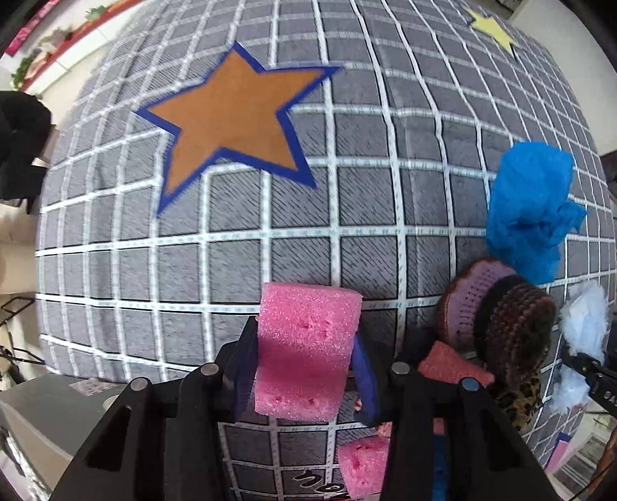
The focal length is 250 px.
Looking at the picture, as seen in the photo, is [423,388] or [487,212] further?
[487,212]

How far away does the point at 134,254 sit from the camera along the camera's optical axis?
134mm

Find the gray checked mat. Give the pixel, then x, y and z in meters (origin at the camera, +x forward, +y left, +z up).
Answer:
(270, 200), at (0.135, 0.021, 0.028)

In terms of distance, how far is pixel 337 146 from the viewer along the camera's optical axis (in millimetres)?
137

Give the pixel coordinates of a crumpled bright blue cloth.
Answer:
(533, 212)

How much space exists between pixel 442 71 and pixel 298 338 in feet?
0.748

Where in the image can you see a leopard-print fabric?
(517, 399)

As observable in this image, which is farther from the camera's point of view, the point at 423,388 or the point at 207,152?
the point at 207,152

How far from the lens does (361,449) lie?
115 mm

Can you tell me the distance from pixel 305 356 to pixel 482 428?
0.252 feet

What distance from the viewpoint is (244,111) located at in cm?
13.9

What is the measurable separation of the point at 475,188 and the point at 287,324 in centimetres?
15.0

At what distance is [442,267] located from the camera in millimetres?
133

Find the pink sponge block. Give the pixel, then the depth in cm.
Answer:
(306, 348), 9.9 cm

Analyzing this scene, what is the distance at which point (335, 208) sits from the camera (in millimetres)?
135

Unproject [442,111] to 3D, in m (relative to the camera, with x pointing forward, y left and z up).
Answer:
(0.139, -0.099, 0.103)

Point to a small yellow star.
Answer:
(493, 30)

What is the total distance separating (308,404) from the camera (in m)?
0.098

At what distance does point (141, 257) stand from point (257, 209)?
3.37 inches

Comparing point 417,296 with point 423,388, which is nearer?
point 423,388

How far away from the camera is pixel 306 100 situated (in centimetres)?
13.9

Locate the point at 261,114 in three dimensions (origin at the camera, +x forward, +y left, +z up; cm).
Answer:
(13.9, 3.0, 8.8)
